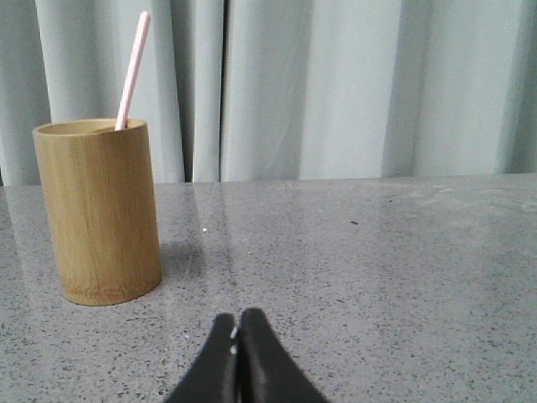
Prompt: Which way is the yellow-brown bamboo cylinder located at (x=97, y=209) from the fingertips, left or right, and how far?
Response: Left by 101 millimetres

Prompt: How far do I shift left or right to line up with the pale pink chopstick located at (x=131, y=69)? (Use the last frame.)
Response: Left by 90 millimetres

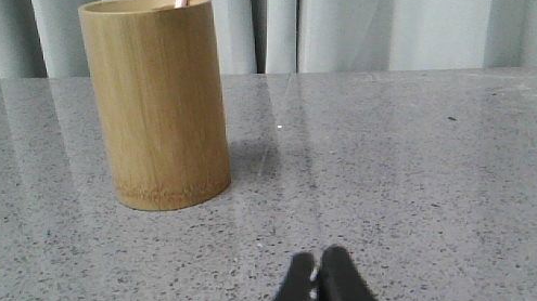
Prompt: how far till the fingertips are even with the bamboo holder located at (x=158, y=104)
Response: 210 millimetres

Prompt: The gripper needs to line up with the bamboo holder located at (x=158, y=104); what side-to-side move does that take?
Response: Left by 99 millimetres

